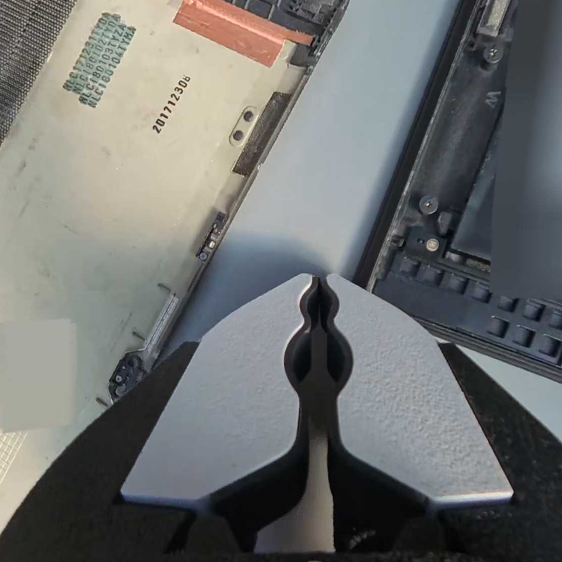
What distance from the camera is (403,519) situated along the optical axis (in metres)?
0.061

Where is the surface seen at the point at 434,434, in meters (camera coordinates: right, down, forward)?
(0.028, 0.028, 0.069)

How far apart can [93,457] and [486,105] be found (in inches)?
5.76

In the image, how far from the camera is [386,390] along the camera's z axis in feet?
0.258

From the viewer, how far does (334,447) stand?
0.069m

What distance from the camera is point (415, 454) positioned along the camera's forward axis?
6.5cm

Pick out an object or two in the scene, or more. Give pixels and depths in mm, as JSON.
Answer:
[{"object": "removed laptop bottom cover", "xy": [54, 192], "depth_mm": 178}, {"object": "opened black laptop", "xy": [438, 203], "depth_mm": 130}]

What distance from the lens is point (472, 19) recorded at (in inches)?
5.30

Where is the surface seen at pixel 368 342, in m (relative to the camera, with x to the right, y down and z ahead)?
(0.021, 0.015, 0.092)

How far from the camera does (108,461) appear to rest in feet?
0.227

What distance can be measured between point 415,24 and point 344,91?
0.110ft

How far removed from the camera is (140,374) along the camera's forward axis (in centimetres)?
15.5

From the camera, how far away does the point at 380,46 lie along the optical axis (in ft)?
0.492
